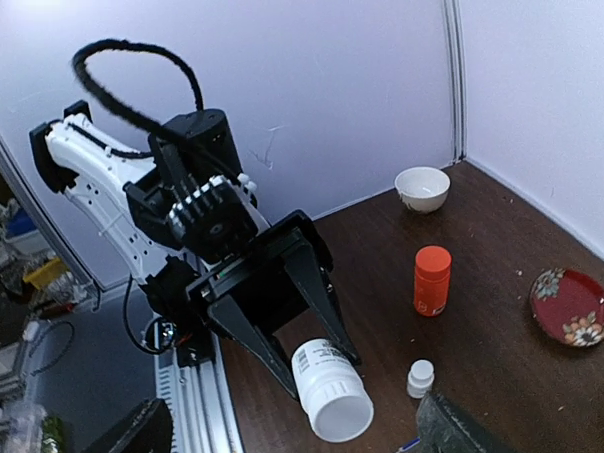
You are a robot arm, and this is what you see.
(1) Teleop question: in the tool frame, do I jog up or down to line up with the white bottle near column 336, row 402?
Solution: down
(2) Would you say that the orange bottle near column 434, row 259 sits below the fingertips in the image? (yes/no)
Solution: no
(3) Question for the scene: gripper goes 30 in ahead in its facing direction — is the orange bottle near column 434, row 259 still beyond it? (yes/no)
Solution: no
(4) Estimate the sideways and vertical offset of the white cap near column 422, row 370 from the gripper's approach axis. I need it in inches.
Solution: 6.4 right / 8.4 down
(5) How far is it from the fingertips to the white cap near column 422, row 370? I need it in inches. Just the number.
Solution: 13.6
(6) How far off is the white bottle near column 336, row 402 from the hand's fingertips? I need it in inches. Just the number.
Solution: 2.1
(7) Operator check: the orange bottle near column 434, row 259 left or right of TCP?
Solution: right
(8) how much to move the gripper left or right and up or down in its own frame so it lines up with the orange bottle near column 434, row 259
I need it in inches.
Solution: 7.9 right / 4.7 down
